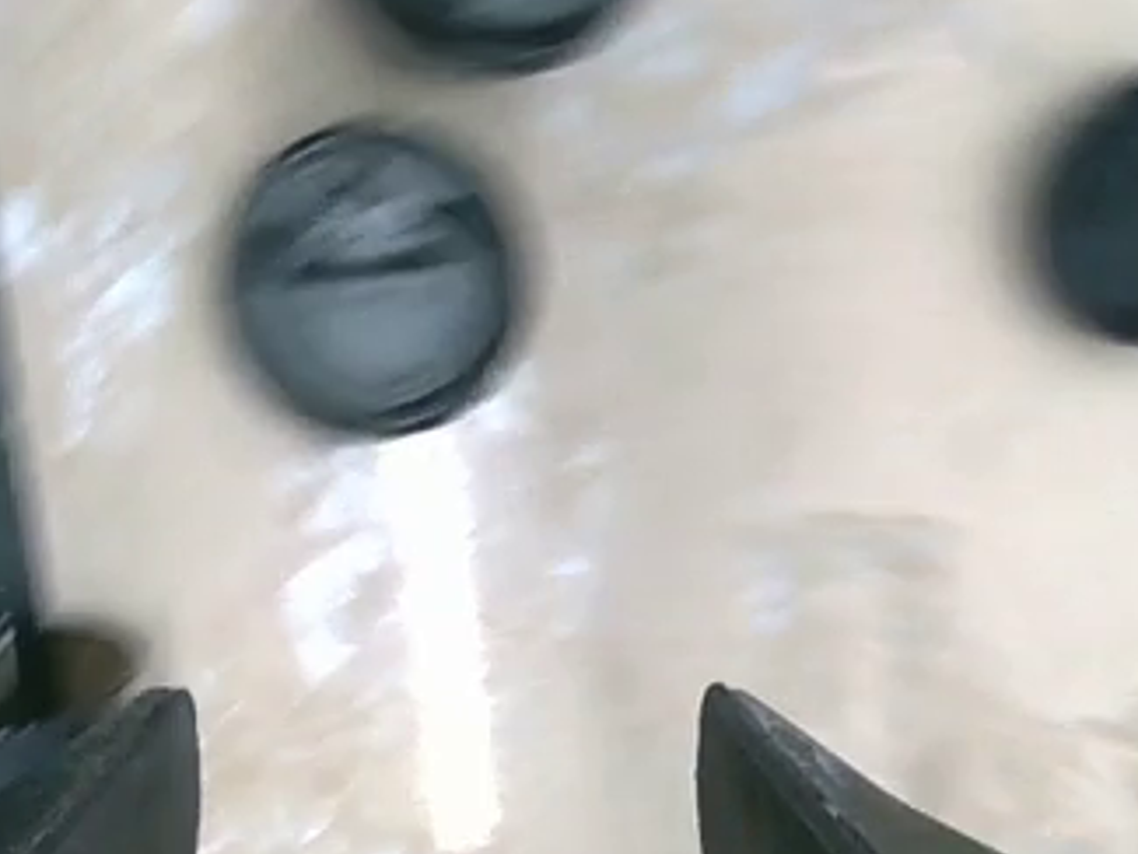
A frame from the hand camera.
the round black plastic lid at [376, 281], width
8.5 centimeters
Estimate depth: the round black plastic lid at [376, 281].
41.2 centimeters
